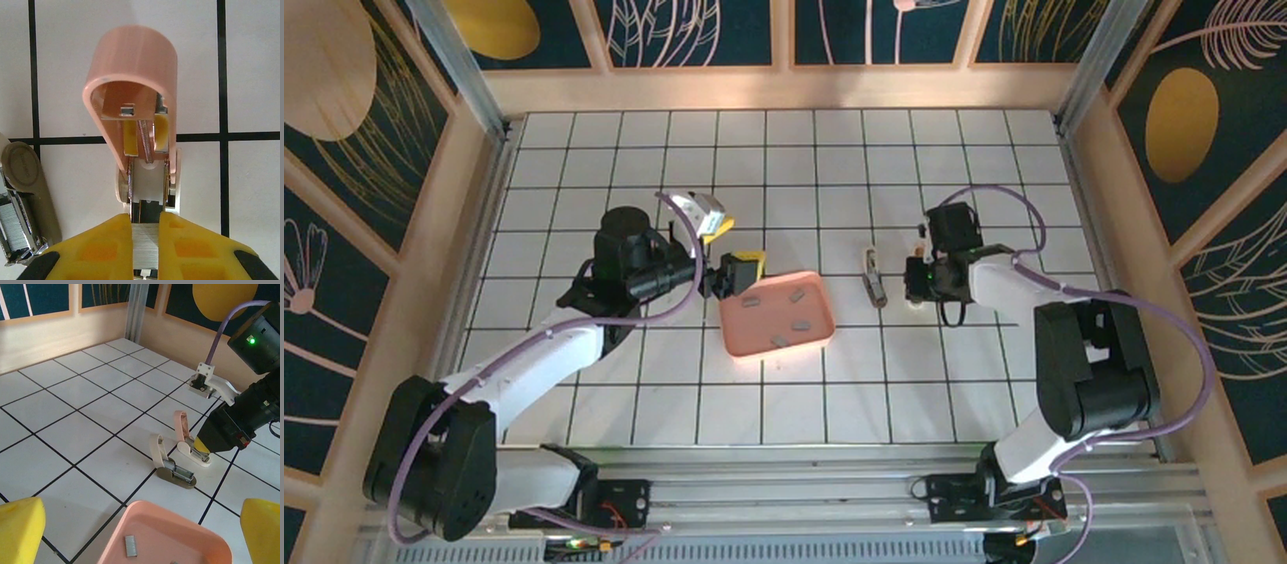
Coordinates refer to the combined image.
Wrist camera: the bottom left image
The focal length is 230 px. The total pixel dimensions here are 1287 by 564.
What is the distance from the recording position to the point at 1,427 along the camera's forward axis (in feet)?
1.296

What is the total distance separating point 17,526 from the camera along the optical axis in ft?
0.247

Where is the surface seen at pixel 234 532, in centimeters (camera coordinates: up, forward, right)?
(-15.4, 32.3, 13.4)

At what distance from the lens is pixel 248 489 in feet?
1.277

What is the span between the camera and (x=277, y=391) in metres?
0.292

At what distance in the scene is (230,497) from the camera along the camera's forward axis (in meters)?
0.369

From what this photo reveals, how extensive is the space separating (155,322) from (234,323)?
25.8cm

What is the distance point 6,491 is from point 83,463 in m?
0.112

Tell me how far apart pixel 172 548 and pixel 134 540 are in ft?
0.166

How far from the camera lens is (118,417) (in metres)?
0.471

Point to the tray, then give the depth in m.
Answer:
(146, 514), 0.299 m

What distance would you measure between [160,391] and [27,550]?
0.522 metres

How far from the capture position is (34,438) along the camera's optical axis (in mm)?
389

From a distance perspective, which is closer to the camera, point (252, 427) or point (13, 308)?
point (252, 427)

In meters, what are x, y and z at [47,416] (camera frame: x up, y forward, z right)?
(0.015, 0.436, -0.175)

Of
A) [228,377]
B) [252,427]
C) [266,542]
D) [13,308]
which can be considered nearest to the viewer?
[266,542]

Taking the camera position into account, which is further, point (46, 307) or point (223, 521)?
point (46, 307)

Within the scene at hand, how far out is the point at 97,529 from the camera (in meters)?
0.293
